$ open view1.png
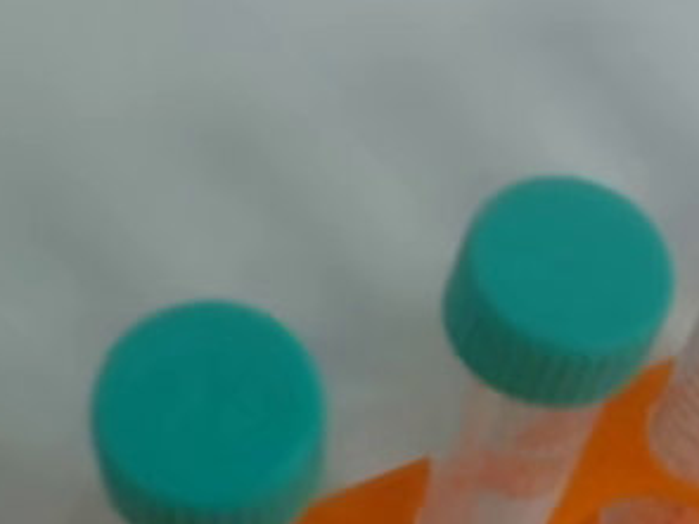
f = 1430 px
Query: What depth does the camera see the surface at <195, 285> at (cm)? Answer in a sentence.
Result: The photo places the surface at <195, 285> at a depth of 21.5 cm.
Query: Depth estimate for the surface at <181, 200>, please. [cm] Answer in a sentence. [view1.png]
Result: The surface at <181, 200> is at a depth of 22.6 cm.
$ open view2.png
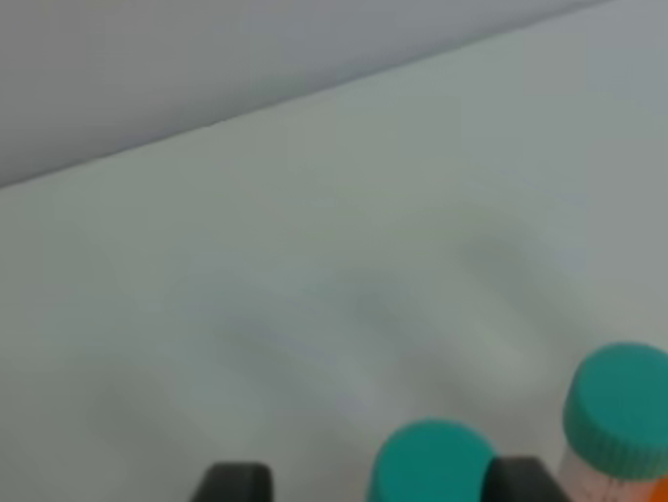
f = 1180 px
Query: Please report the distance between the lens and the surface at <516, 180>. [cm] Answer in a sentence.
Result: The distance between the camera and the surface at <516, 180> comes out to 31.7 cm.
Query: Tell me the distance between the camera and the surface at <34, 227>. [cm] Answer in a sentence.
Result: Judging by eye, the surface at <34, 227> is 30.1 cm from the camera.
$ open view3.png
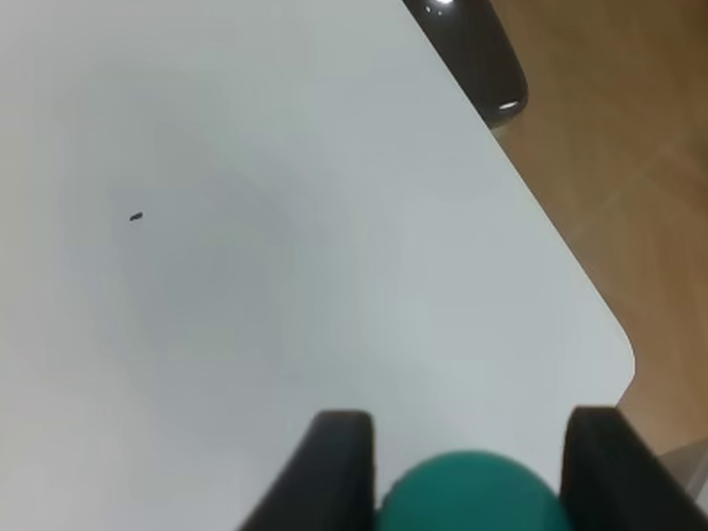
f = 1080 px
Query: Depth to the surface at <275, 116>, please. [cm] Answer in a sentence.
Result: The distance from the camera to the surface at <275, 116> is 41.0 cm.
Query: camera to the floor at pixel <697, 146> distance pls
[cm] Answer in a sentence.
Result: The floor at pixel <697, 146> has a depth from the camera of 232.7 cm.
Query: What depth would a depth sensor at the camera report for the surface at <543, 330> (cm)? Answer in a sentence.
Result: The surface at <543, 330> appears at a camera distance of 45.8 cm.
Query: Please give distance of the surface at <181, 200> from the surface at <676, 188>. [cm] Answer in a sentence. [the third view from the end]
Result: The actual distance between the surface at <181, 200> and the surface at <676, 188> is close to 8.0 cm.
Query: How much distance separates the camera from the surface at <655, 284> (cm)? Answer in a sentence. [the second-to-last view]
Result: Seen from the camera, the surface at <655, 284> lies at a depth of 29.2 cm.
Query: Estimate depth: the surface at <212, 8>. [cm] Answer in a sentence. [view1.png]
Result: The depth of the surface at <212, 8> is 25.5 cm.
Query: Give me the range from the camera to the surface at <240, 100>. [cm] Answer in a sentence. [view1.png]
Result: The surface at <240, 100> has a depth from the camera of 24.1 cm.
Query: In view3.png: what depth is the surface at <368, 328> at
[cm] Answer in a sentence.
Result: The z-distance from the camera to the surface at <368, 328> is 39.3 cm.
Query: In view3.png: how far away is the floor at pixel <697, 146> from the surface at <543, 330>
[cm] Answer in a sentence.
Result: The direct distance between the surface at <543, 330> and the floor at pixel <697, 146> works out to 200.8 cm.
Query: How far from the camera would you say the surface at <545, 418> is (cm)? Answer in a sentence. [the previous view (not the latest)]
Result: The camera depth at the surface at <545, 418> is 26.3 cm.
